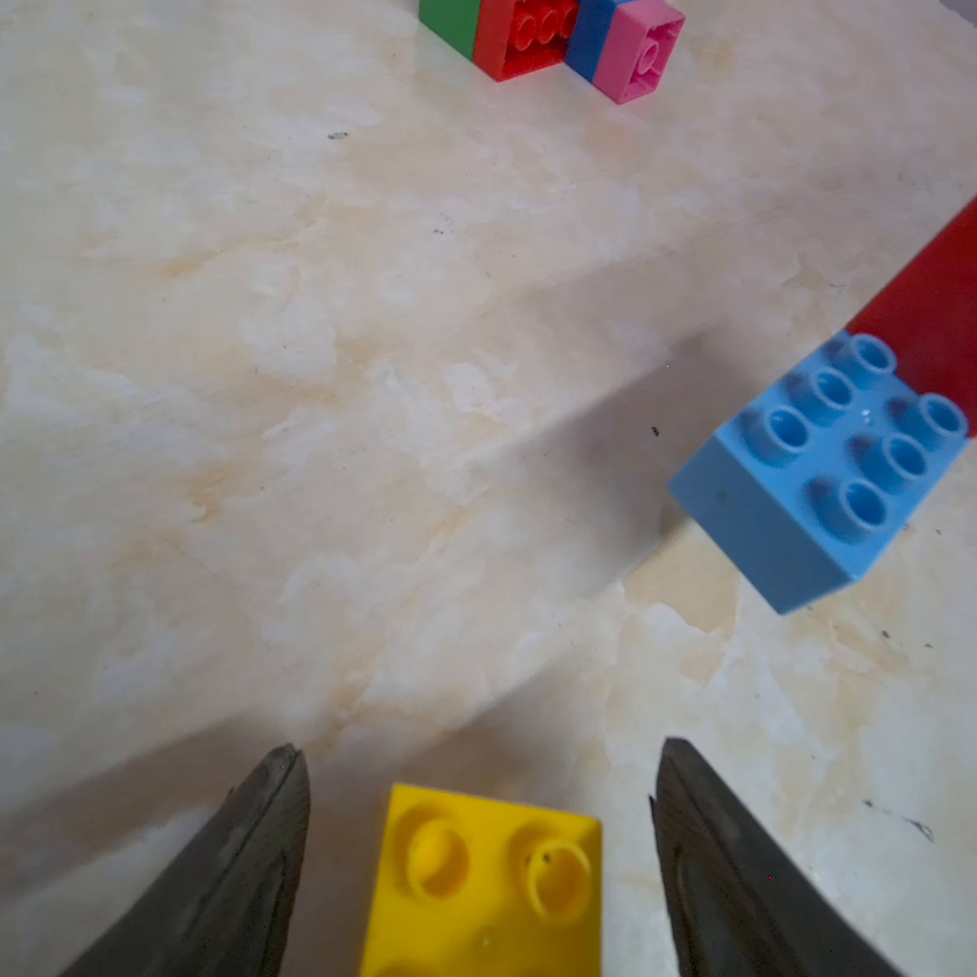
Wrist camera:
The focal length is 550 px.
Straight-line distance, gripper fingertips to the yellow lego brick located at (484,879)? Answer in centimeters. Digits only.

2

